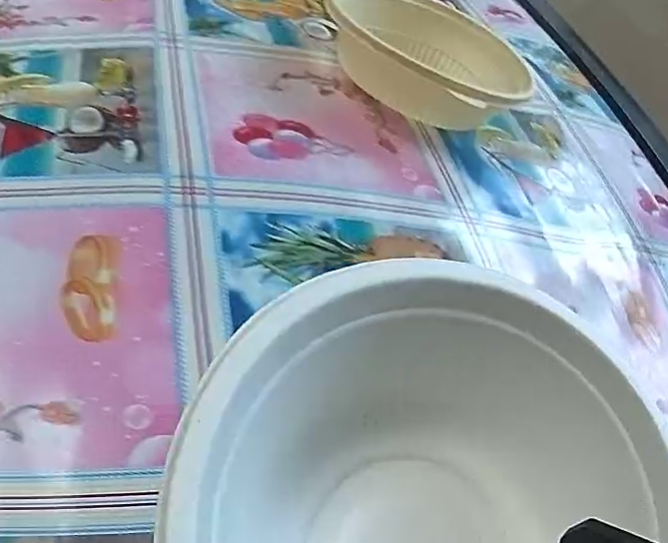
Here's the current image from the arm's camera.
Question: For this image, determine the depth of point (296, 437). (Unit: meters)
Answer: 0.140 meters.

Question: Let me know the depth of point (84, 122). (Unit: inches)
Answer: 11.5 inches.

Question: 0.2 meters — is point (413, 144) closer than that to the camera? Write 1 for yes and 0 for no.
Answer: 0

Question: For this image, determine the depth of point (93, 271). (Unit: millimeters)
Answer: 233 millimeters.

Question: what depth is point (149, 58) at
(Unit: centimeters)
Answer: 34.4 centimeters.

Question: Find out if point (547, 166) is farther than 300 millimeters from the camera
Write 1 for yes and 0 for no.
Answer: 1

